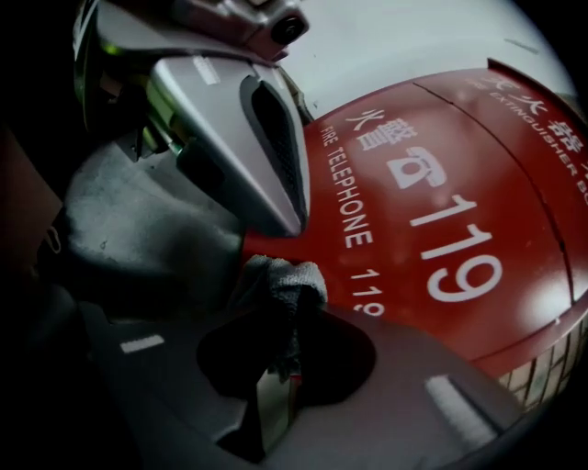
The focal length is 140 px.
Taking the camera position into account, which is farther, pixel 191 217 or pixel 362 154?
pixel 191 217

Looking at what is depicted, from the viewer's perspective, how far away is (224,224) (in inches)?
8.17

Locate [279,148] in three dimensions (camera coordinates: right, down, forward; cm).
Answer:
(-0.7, -5.4, 8.3)

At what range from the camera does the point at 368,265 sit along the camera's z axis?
0.09 m

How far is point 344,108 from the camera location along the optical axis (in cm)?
16.7

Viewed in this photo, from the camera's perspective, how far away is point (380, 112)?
0.12 metres

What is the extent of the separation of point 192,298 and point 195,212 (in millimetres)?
117

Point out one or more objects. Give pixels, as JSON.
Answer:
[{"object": "grey cloth", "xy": [287, 274]}, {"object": "fire extinguisher box", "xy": [478, 166]}]

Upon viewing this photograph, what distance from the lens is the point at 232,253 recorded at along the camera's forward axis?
202 millimetres

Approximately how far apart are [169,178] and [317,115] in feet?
1.39

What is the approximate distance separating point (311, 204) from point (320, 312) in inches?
3.80

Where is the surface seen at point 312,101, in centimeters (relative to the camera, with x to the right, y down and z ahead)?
(6.3, -37.6, 31.5)

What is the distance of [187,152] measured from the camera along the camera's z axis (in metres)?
0.04

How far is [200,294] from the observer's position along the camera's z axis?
15.3 cm

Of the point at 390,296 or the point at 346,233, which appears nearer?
the point at 390,296

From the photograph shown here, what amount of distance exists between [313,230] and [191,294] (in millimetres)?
168

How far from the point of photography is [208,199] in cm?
19.6

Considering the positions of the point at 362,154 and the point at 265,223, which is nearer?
the point at 265,223
